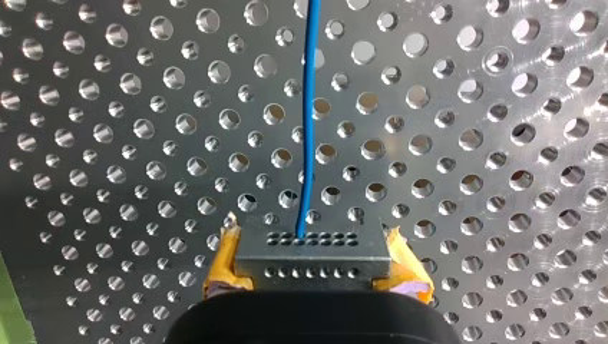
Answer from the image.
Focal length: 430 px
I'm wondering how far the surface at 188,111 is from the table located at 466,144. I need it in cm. 12.0 centimetres
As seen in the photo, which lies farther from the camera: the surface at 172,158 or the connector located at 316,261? the surface at 172,158
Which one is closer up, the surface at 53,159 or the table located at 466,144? the table located at 466,144
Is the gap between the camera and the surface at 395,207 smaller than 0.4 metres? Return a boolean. true
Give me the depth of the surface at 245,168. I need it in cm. 19.7 centimetres
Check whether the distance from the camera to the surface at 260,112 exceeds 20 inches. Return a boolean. false
